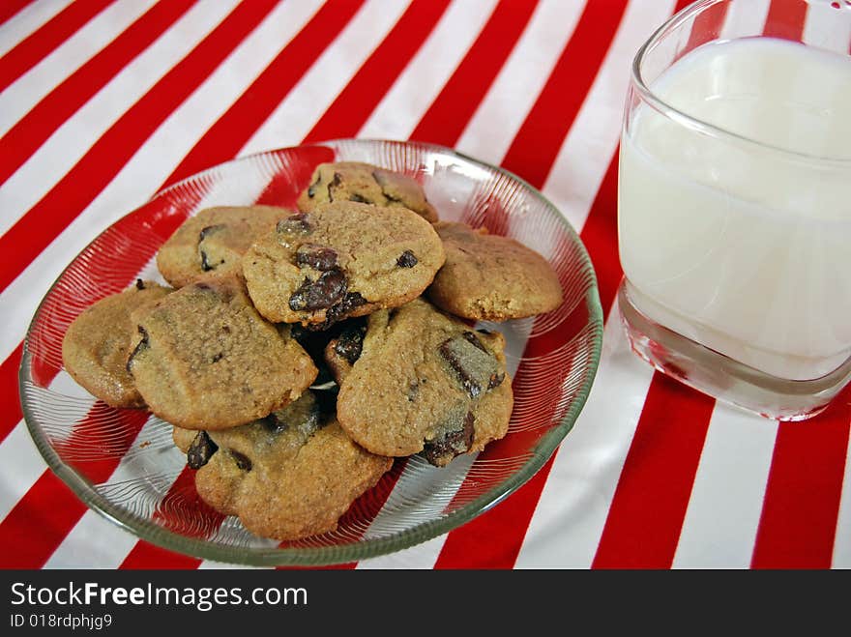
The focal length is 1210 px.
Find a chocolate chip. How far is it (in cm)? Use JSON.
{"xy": [470, 362], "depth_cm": 38.5}
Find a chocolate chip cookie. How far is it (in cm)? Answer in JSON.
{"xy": [283, 471], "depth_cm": 36.6}
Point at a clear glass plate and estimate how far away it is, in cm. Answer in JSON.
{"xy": [412, 487], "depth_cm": 38.6}
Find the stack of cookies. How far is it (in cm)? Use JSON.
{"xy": [314, 344], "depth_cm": 39.0}
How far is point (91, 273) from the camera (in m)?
0.453
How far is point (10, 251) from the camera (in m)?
0.497
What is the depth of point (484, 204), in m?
0.485
